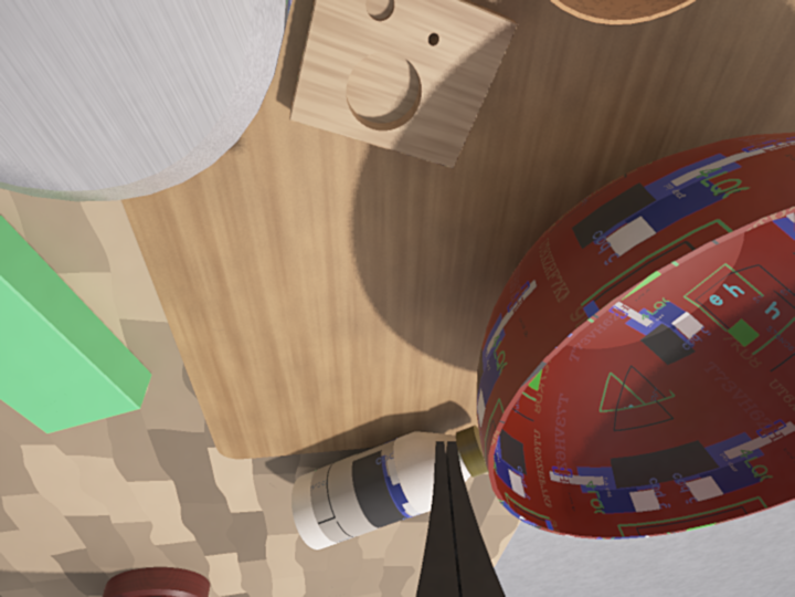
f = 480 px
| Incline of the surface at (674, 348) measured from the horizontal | 42° |
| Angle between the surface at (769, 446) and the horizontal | 79° |
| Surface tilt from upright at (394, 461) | 5° |
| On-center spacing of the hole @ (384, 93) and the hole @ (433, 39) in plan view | 2.4 centimeters |
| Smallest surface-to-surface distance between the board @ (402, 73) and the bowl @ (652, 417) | 4.6 centimeters |
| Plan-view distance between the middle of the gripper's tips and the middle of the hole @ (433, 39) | 7.7 centimeters |
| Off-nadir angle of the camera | 41° |
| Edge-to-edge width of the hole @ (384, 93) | 2.8 centimeters |
